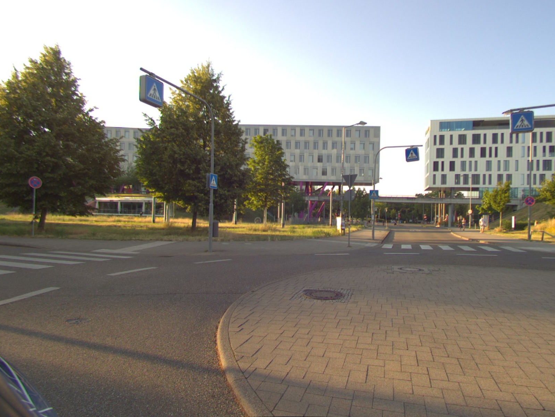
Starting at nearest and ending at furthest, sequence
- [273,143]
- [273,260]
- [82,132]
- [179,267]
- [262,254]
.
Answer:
[179,267]
[273,260]
[262,254]
[82,132]
[273,143]

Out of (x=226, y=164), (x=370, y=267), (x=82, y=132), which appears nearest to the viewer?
(x=370, y=267)

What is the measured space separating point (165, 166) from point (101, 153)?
4216 millimetres

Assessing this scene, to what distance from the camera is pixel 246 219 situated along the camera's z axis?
74.3 meters

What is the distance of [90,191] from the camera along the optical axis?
21508 mm

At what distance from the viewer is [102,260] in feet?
38.6

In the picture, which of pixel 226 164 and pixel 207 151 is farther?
pixel 207 151

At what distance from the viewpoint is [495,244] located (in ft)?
66.0

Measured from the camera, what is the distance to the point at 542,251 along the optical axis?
49.0ft

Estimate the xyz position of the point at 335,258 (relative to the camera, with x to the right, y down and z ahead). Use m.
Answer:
(2.13, 1.79, 12.59)

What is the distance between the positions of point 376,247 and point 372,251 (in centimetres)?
238

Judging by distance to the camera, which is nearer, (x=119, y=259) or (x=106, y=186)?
(x=119, y=259)

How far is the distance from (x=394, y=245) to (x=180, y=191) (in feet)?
44.1

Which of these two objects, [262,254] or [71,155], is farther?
[71,155]

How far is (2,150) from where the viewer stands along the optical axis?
1858 centimetres

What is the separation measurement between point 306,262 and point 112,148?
1786 centimetres

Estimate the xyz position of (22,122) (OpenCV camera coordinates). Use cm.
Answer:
(-1512, -497, 2119)

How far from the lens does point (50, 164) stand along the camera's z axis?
770 inches

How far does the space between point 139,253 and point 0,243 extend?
7.63 meters

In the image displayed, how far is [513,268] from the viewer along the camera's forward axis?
9.59 m

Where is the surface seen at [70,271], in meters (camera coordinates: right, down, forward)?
(-5.46, 1.62, 9.41)

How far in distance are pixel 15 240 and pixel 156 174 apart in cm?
755

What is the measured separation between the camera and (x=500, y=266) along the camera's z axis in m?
10.2
